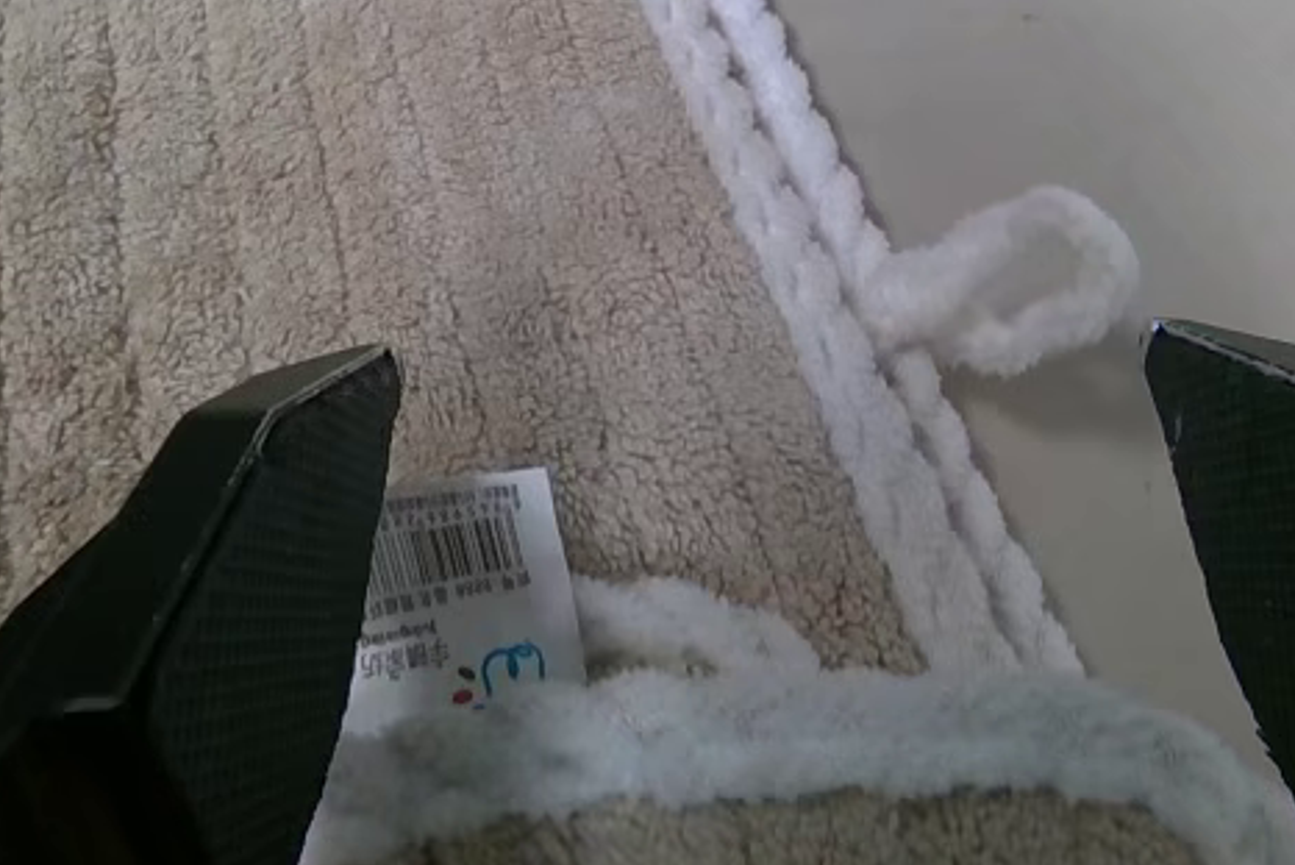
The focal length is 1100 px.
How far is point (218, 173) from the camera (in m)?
0.141
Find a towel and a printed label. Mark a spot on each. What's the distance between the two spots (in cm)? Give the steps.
Towel: pixel (212, 59), depth ~ 15.1 cm
Printed label: pixel (465, 574), depth ~ 10.8 cm
Difference in the image plane ~ 7.5 cm
Depth difference = 15.1 - 10.8 = 4.3 cm
Total distance = sqrt(difference in the image plane**2 + depth difference**2) = sqrt(7.5**2 + 4.3**2) = 8.6 cm
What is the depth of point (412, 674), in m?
0.102
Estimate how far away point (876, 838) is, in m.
0.095
